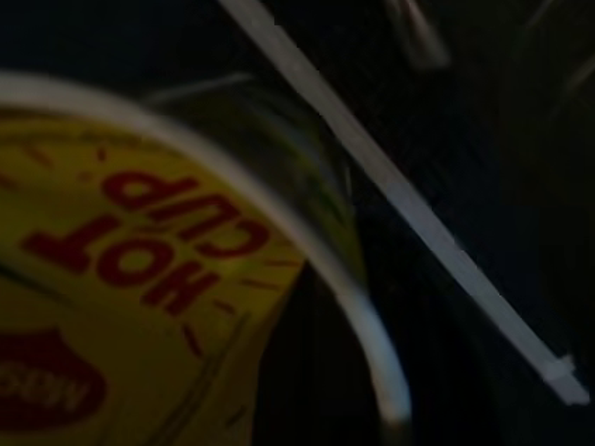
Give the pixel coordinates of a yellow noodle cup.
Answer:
(54, 310)

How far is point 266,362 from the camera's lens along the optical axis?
7.0 centimetres

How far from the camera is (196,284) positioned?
10.7 cm

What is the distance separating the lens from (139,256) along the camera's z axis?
0.10m

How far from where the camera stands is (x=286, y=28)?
54.2 centimetres
